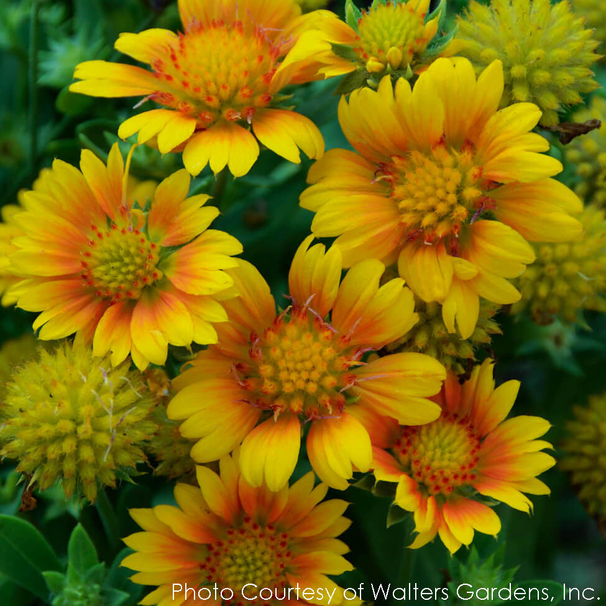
Operator: To pick up the green stem at column 108, row 519, how wide is it across in m? Answer in JSON.
Robot: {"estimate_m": 0.004}
Operator: Wider than 0.05 meters? I mean the flower disk florets at column 217, row 72. Answer in JSON.
Robot: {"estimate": false}
Operator: Before I do anything, I need to know how wide the daisy-like flower at column 442, row 188 is. Give it in m. Answer in JSON.
Robot: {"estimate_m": 0.063}
Operator: How far apart are the green leaf at column 81, row 550 and the green stem at column 108, row 519 in real space, point to point in m? Answer in JSON.
Robot: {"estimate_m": 0.015}
